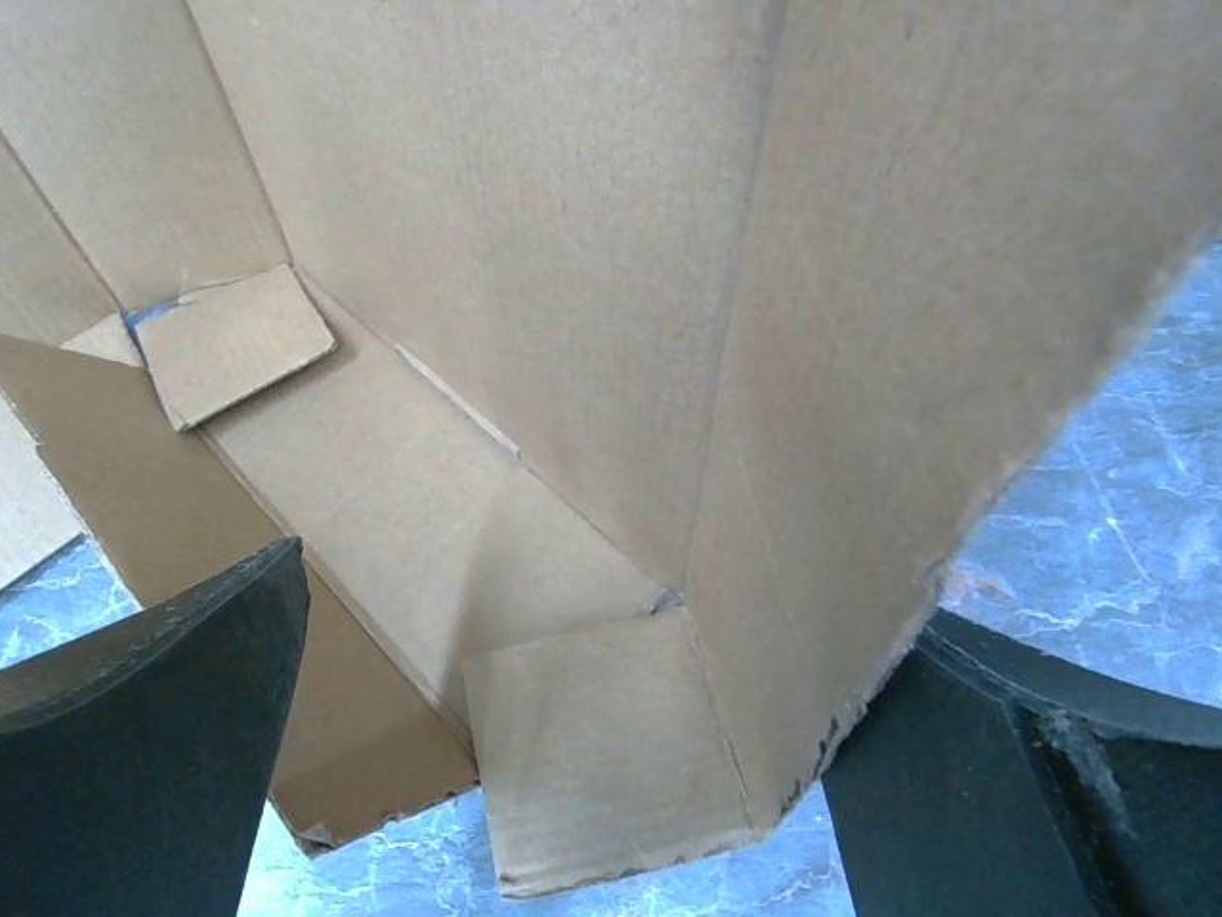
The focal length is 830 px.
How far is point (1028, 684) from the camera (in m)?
0.081
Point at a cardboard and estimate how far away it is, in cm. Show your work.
Location: (243, 333)
Opposite edges: (154, 379), (307, 297)
Span in the image = √((307 − 154)² + (379 − 297)²) = 174 px
True span ≈ 5.3 cm
Distance = focal length × true span ÷ span in the image = 830 × 5.3 ÷ 174 = 25.3 cm
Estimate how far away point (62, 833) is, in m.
0.074
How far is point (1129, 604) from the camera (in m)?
0.256
